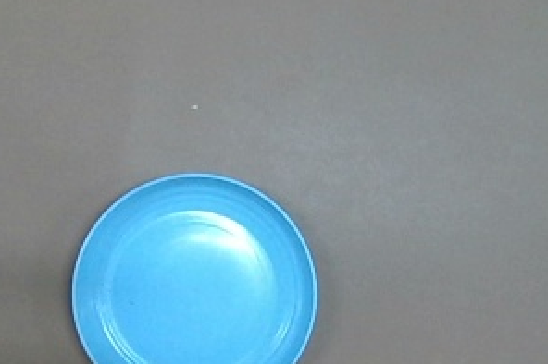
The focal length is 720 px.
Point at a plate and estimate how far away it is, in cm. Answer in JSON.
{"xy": [197, 279], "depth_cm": 59.3}
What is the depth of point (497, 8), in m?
0.59
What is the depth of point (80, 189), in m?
0.59
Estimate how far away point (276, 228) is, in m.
0.59
